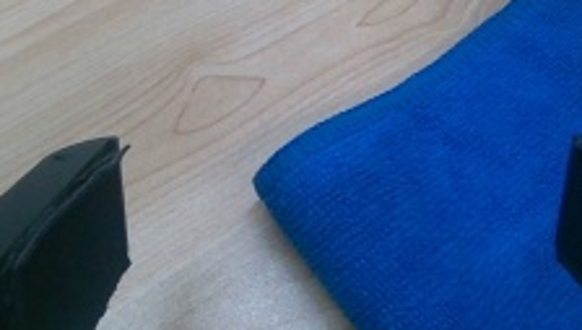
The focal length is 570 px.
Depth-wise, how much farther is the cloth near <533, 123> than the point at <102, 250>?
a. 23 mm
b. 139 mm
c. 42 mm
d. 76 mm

d. 76 mm

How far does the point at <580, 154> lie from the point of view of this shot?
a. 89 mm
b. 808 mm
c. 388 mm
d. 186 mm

a. 89 mm

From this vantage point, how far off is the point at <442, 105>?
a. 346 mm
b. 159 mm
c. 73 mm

b. 159 mm

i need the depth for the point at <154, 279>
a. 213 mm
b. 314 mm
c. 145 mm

c. 145 mm

